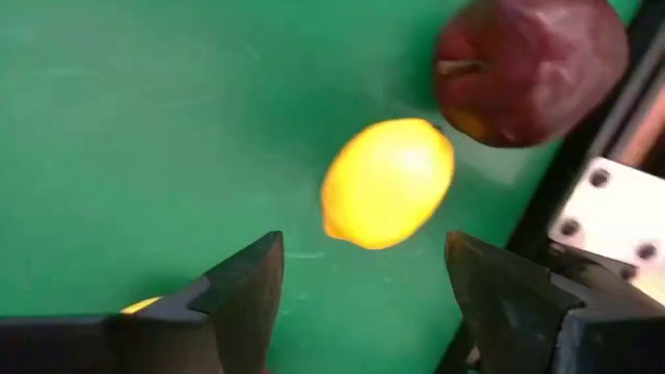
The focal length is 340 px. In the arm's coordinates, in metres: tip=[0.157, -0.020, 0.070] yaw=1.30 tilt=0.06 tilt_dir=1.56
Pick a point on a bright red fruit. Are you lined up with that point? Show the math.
Bright red fruit: pixel (532, 53)
Where the gripper would land: (359, 205)
Error right in the image ~ 0.058 m
Error up in the image ~ 0.060 m
Image right, in the arm's axes = (cos(yaw), sin(yaw)) = (cos(1.30), sin(1.30)) = (0.267, 0.964)
Image up, in the arm's axes = (-sin(yaw), cos(yaw)) = (-0.964, 0.267)
Move = error right * image right + error up * image up = 0.058 * (0.267, 0.964) + 0.060 * (-0.964, 0.267) = (-0.042, 0.072) m
Goal = tip + move = (0.157, -0.020) + (-0.042, 0.072) = (0.115, 0.052) m
Distance to move = sqrt((-0.042)**2 + 0.072**2) = 0.083 m
Lined up (within 0.02 m)? 0.083 >= 0.02, so no
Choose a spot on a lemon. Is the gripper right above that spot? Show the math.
Lemon: pixel (389, 177)
Where the gripper would land: (359, 205)
Error right in the image ~ 0.012 m
Error up in the image ~ 0.013 m
Image right, in the arm's axes = (cos(yaw), sin(yaw)) = (cos(1.30), sin(1.30)) = (0.267, 0.964)
Image up, in the arm's axes = (-sin(yaw), cos(yaw)) = (-0.964, 0.267)
Move = error right * image right + error up * image up = 0.012 * (0.267, 0.964) + 0.013 * (-0.964, 0.267) = (-0.009, 0.015) m
Goal = tip + move = (0.157, -0.020) + (-0.009, 0.015) = (0.148, -0.005) m
Distance to move = sqrt((-0.009)**2 + 0.015**2) = 0.017 m
Lined up (within 0.02 m)? 0.017 < 0.02, so yes
